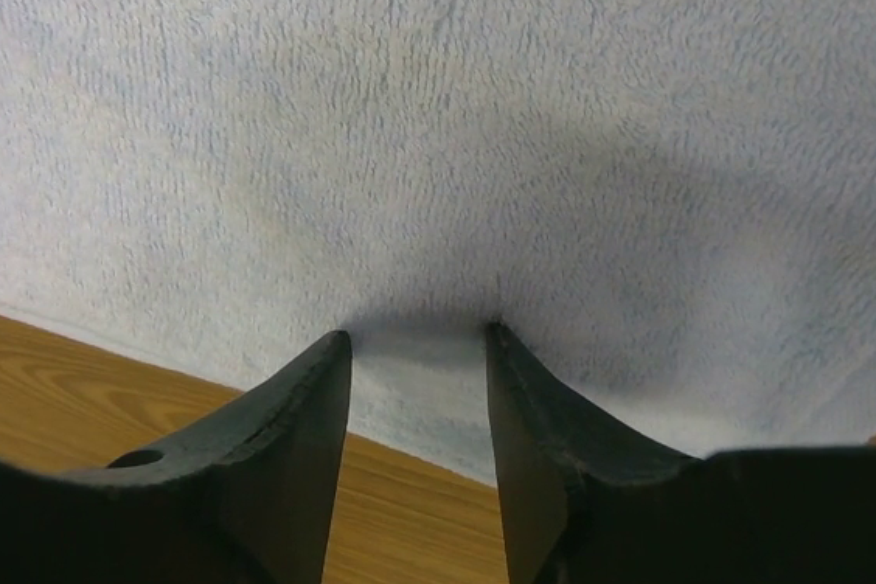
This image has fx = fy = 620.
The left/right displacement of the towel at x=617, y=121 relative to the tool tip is 38 millimetres right.
